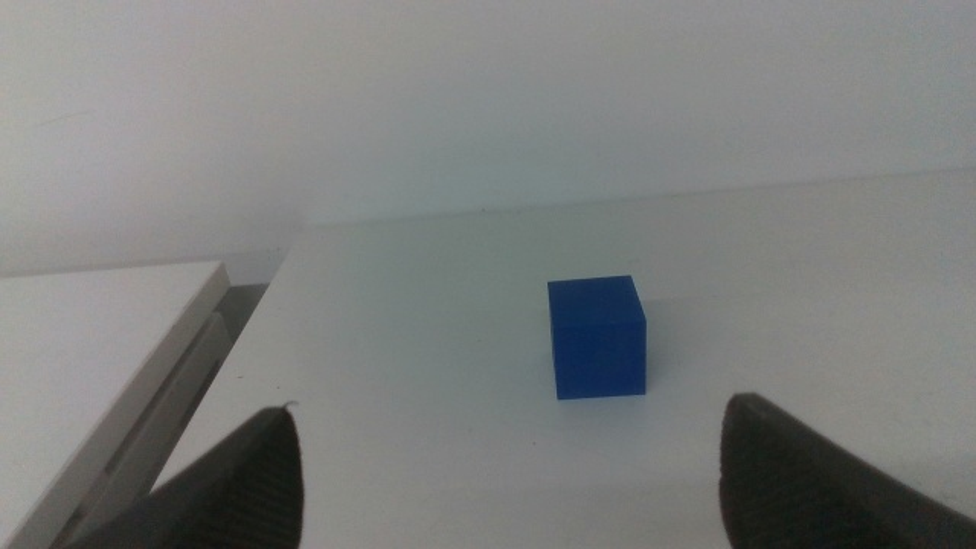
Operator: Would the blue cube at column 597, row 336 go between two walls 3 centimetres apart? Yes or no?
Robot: No.
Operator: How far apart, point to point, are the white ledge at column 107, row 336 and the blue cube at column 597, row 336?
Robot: Approximately 37.7 centimetres.
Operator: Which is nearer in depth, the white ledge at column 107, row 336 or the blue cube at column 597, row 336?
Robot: The blue cube.
